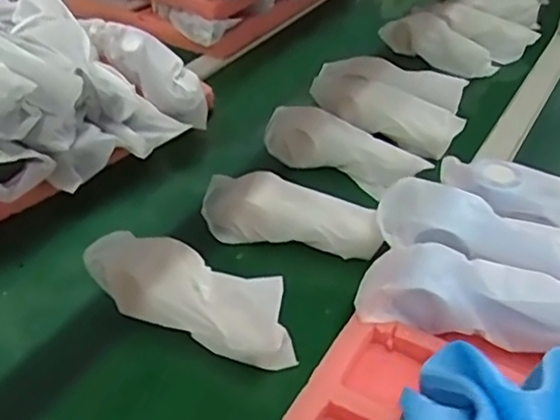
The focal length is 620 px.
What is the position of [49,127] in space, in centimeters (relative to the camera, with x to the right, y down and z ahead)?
(-24.4, -8.7, 66.6)

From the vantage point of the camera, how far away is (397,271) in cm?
52.3

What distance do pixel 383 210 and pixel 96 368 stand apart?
290 millimetres

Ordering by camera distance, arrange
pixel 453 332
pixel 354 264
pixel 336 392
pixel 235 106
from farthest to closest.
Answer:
pixel 235 106 → pixel 354 264 → pixel 453 332 → pixel 336 392

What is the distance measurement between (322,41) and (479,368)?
0.904 m

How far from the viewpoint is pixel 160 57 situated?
794mm

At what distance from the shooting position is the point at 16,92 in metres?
0.585

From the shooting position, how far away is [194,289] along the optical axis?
1.726ft

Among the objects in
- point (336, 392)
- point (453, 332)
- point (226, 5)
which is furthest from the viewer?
point (226, 5)

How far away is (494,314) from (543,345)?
46mm

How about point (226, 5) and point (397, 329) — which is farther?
point (226, 5)

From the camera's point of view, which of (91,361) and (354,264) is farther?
(354,264)

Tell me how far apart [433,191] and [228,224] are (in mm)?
203

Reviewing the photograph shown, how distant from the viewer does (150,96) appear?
775mm

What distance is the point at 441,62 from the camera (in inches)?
36.72

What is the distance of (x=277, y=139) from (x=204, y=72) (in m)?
0.315

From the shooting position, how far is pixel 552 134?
1.016 metres

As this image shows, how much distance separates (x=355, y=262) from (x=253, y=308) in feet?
0.520

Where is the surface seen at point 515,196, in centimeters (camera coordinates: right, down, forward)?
(22.8, -1.3, 59.8)

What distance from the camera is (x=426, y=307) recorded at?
505 millimetres

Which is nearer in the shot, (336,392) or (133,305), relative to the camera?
(336,392)

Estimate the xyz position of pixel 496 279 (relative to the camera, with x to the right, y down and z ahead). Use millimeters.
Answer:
(171, 55, 489)

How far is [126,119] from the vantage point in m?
0.703
